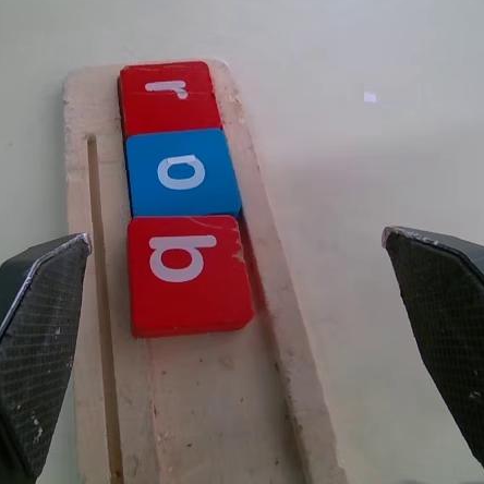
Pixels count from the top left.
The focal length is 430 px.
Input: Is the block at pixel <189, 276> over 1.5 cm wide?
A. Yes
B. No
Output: A.
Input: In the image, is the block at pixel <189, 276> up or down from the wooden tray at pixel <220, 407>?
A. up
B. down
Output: A.
